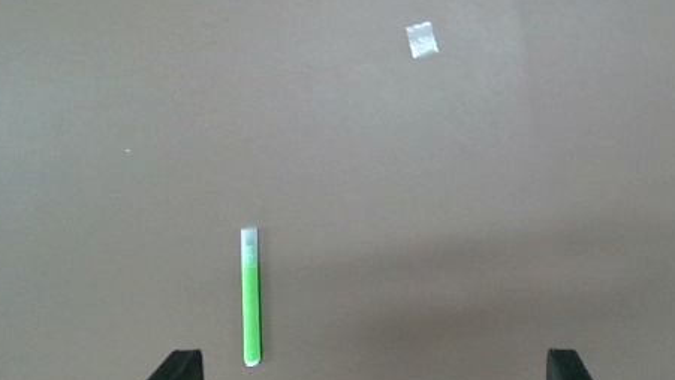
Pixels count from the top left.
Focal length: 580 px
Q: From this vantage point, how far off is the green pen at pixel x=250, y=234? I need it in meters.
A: 0.553 metres
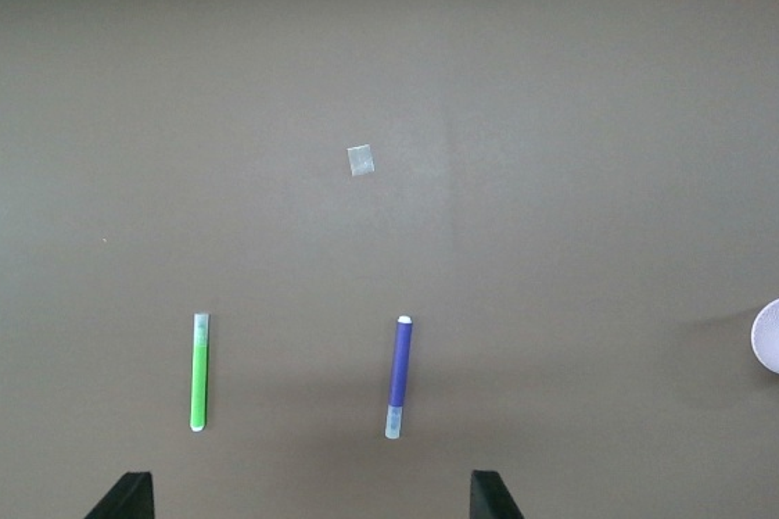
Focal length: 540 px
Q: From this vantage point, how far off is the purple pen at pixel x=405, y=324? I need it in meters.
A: 0.571 metres
